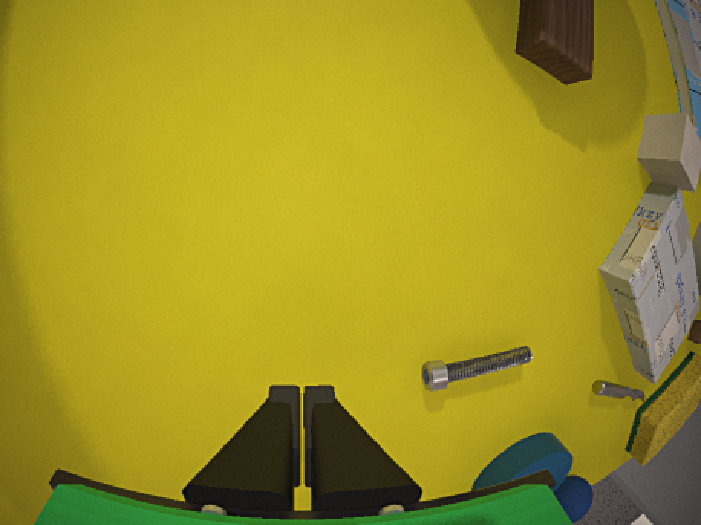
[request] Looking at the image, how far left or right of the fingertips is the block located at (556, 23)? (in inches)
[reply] 3.7 in right
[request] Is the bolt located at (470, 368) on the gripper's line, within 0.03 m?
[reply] no
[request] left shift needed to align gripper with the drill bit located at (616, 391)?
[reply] no
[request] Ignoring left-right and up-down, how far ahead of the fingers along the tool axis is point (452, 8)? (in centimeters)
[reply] 2.9 cm
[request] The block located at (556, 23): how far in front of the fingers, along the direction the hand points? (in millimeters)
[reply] 11 mm
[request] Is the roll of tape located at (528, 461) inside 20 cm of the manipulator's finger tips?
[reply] yes
